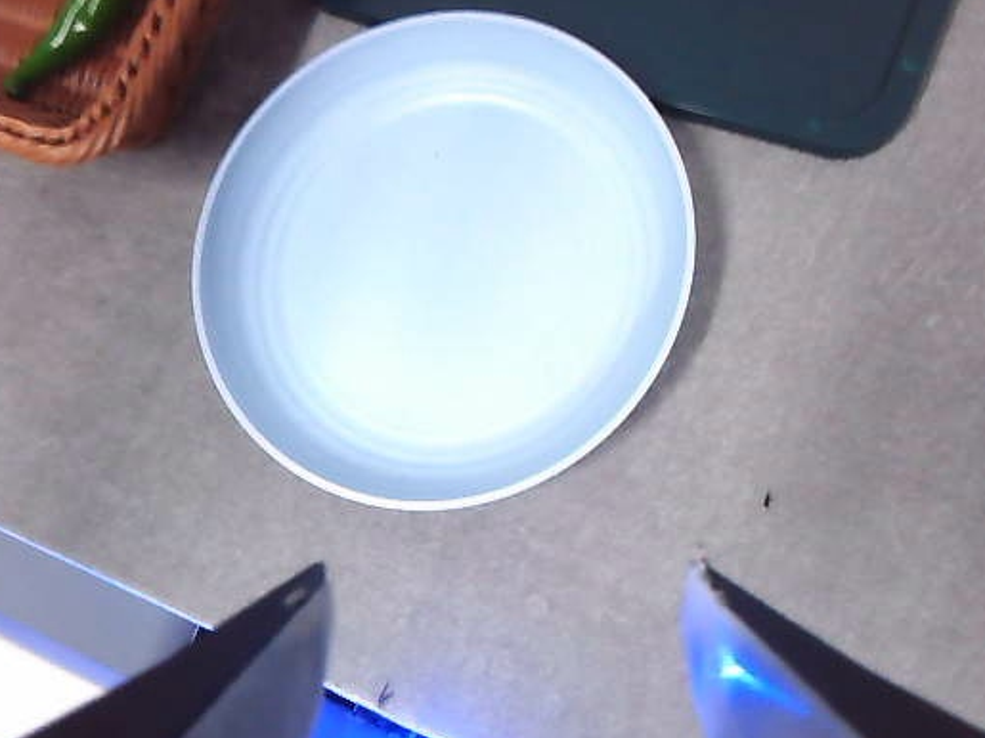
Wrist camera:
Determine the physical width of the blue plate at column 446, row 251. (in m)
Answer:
0.195 meters
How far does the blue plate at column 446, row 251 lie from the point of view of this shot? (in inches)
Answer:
14.0 inches
